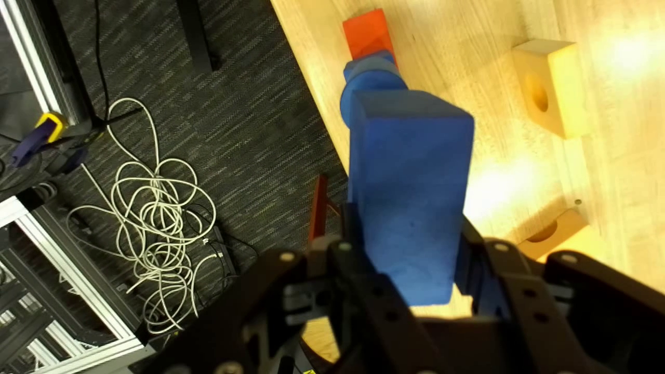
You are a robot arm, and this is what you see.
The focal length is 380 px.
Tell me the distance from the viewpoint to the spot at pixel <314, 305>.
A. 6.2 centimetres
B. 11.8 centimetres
B.
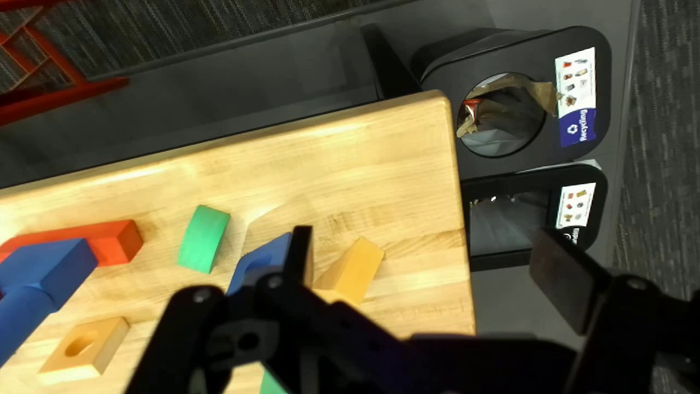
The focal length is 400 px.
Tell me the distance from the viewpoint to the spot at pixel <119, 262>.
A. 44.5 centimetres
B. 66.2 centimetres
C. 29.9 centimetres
A.
